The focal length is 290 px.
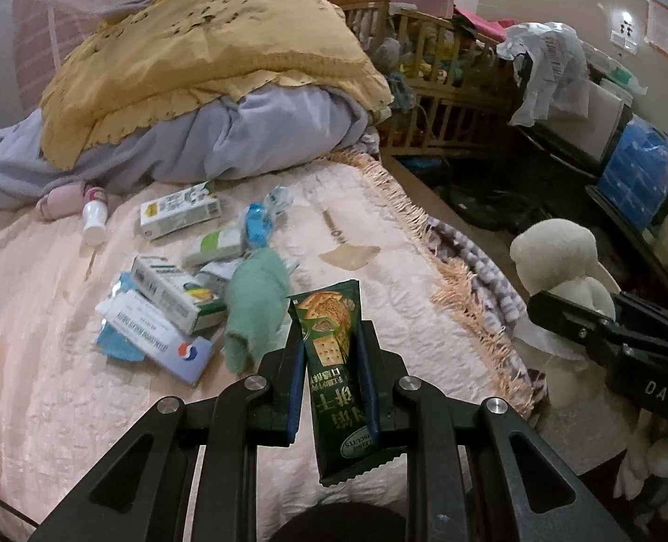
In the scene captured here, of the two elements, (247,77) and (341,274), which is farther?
(247,77)

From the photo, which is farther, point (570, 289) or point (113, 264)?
point (113, 264)

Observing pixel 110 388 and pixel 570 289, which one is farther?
pixel 110 388

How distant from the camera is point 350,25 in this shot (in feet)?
2.833

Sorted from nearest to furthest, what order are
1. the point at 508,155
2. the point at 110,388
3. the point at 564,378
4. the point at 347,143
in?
the point at 564,378 → the point at 110,388 → the point at 347,143 → the point at 508,155

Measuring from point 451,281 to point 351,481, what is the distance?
0.233 metres

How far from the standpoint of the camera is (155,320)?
9.16 inches

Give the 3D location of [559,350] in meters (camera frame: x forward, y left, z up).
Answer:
(0.111, -0.117, -0.042)

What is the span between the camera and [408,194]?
0.449 metres

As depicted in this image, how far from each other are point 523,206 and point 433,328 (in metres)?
1.344

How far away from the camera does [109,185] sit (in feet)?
1.280

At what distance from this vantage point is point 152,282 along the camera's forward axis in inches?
9.61

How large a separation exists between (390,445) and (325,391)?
0.033 m

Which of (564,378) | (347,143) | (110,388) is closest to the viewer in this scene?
(564,378)

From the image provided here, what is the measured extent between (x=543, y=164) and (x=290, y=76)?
1401mm

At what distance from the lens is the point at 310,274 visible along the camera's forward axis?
12.72 inches

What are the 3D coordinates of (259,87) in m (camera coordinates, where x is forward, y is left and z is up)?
(0.348, 0.108, 0.266)

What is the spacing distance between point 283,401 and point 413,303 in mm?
231

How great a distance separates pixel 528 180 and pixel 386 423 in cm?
166.0

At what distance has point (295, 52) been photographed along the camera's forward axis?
349 mm

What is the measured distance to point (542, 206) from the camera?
46.89 inches

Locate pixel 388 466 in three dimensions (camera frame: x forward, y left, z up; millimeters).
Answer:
(185, -43, -154)

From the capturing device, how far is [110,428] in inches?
7.06
